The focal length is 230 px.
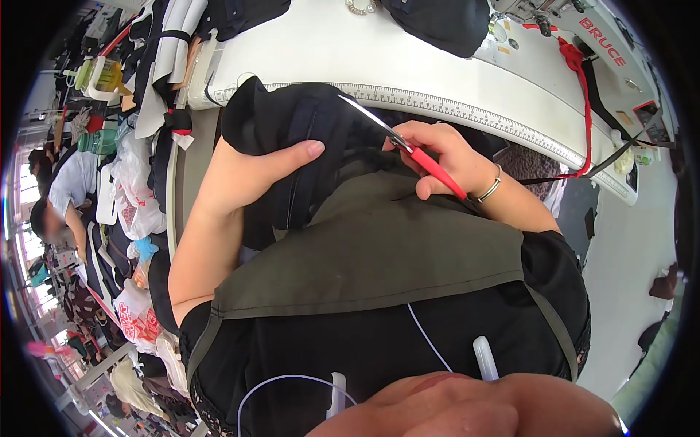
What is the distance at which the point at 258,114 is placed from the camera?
0.13 m

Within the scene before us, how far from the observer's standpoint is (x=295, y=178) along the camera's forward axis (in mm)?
197

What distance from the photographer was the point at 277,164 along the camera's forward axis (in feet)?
0.54

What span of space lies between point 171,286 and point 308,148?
0.27 m

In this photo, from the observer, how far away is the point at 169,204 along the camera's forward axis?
36.2cm

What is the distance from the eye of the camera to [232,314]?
185mm

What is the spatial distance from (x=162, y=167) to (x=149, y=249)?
0.892 feet

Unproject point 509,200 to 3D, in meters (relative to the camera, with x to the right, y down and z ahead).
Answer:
(0.212, -0.032, 0.241)

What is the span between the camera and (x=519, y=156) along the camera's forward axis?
2.405 ft

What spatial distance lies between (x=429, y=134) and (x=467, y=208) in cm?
16.8

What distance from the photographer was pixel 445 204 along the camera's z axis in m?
0.32

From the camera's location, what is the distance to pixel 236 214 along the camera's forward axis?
0.679 feet

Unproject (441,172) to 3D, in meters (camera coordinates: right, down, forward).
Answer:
(0.091, -0.051, 0.205)

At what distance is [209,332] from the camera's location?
170 millimetres

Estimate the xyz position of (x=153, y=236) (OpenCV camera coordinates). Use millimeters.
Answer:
(-537, 34, 444)
